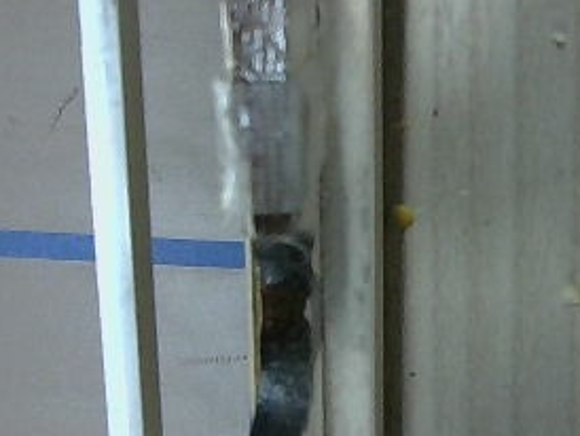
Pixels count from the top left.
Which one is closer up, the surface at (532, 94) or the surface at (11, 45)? The surface at (532, 94).
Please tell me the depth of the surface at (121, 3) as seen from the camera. Depth: 184 millimetres.
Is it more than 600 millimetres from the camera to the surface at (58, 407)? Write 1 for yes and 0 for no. 0
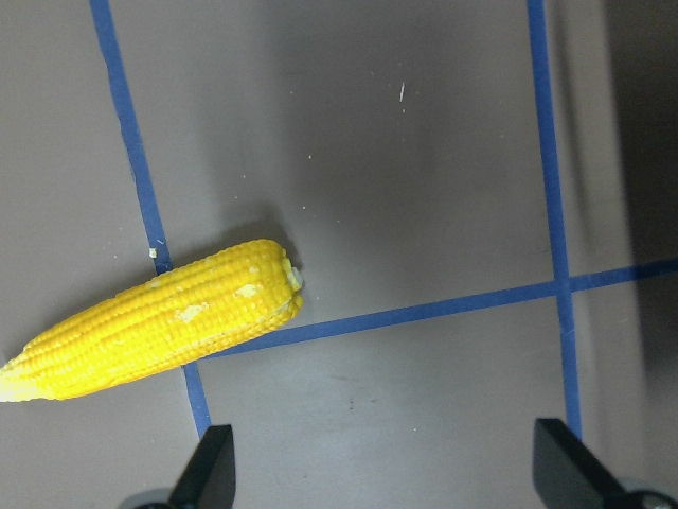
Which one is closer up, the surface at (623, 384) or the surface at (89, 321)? The surface at (89, 321).
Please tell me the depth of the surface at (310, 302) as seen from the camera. Depth: 305 millimetres.
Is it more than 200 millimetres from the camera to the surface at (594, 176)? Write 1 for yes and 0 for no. 1
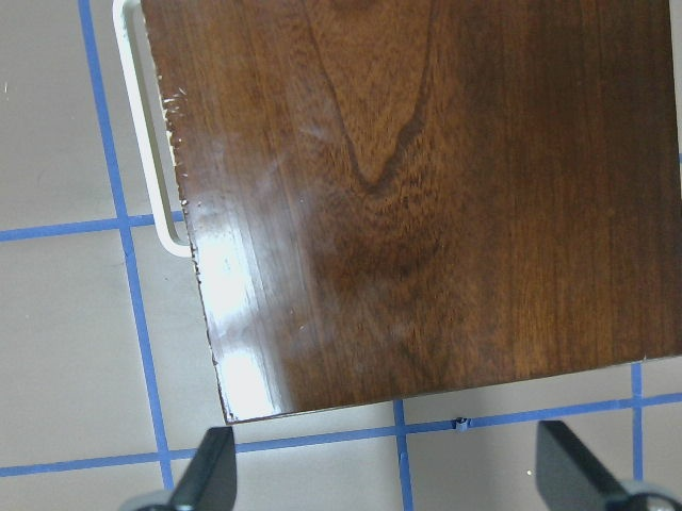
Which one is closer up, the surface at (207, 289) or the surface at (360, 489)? The surface at (207, 289).
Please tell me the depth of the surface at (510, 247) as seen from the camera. Depth: 260 millimetres.
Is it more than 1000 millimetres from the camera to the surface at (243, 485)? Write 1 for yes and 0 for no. 0
